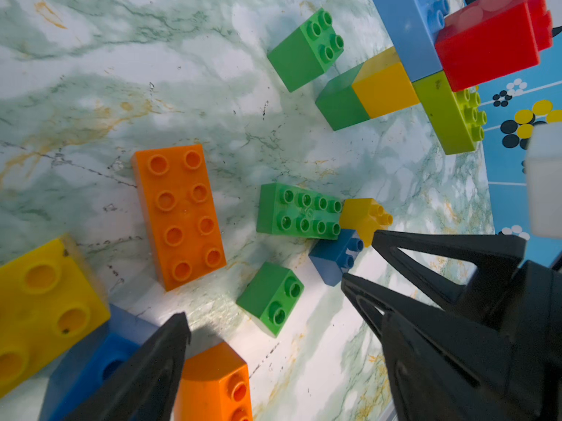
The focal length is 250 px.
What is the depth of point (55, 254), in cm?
8.0
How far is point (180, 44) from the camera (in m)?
0.148
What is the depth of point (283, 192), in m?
0.160
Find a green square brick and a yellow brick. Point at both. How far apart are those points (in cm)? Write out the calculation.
Green square brick: at (272, 293), depth ~ 14.5 cm
Yellow brick: at (5, 323), depth ~ 7.2 cm
Gap in the image plane ~ 7.9 cm
Depth gap = 14.5 - 7.2 = 7.3 cm
Straight-line distance = sqrt(gap in the image plane**2 + depth gap**2) = sqrt(7.9**2 + 7.3**2) = 10.8 cm
